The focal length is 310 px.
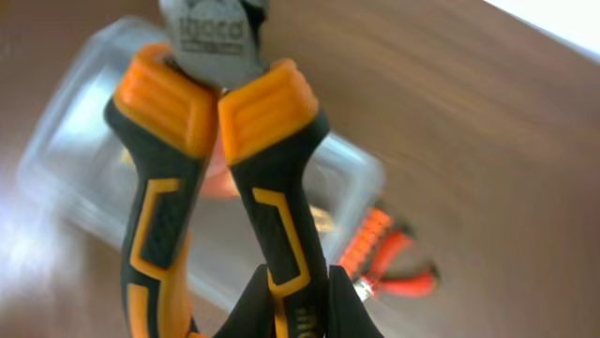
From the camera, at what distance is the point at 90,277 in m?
0.40

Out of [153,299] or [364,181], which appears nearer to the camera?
[153,299]

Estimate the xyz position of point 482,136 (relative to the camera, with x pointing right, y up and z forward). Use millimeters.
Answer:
(228, 38, 372)

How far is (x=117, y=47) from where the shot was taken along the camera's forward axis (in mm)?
332

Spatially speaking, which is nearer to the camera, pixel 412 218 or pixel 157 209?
pixel 157 209

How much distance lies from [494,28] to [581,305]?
0.34 meters

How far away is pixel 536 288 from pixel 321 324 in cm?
41.0

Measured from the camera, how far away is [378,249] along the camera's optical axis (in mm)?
367

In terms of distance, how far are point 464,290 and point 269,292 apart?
1.220 ft

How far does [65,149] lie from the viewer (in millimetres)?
417

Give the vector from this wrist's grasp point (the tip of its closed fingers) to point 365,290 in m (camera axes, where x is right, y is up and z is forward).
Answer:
(0.082, -0.112, 0.269)

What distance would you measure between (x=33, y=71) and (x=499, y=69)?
0.64m

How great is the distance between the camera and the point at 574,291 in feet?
1.13

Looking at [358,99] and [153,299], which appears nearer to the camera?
[153,299]

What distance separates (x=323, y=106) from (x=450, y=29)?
19.1 cm

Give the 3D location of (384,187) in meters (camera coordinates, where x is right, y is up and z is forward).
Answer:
(0.108, -0.024, 0.375)

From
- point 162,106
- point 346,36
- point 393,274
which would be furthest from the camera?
point 346,36

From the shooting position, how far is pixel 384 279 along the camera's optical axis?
0.36m

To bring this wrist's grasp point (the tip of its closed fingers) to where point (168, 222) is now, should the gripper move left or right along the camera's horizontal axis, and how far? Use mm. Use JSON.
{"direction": "left", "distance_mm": 28}

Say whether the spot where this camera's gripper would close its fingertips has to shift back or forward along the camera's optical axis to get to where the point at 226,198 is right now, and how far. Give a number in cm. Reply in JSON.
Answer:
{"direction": "forward", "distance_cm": 29.5}

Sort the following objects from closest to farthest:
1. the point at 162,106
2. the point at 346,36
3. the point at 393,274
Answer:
the point at 162,106, the point at 393,274, the point at 346,36

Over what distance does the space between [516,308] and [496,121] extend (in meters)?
0.22

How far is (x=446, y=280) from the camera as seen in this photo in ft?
1.17

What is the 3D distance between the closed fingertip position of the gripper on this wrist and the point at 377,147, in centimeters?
30.9

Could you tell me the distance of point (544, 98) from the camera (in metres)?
0.37

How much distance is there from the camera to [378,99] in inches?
15.25

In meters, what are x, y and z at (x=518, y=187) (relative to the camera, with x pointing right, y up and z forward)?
(0.266, -0.023, 0.362)
